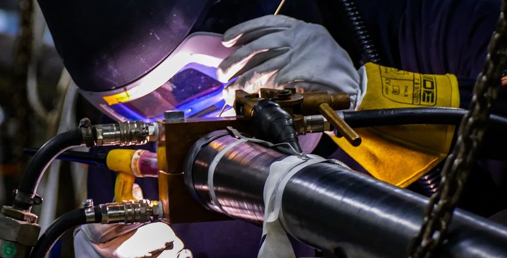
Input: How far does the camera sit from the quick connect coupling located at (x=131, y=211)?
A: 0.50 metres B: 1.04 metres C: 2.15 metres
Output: B
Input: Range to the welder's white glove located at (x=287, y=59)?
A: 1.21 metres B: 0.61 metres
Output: A
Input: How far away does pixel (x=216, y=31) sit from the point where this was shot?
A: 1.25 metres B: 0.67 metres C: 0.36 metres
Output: A
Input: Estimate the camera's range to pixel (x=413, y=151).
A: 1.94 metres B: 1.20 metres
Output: B
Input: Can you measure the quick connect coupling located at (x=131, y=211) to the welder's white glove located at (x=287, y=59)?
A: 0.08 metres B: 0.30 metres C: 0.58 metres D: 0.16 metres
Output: B
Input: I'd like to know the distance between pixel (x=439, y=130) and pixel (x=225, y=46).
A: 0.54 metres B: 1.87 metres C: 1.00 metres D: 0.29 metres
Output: D
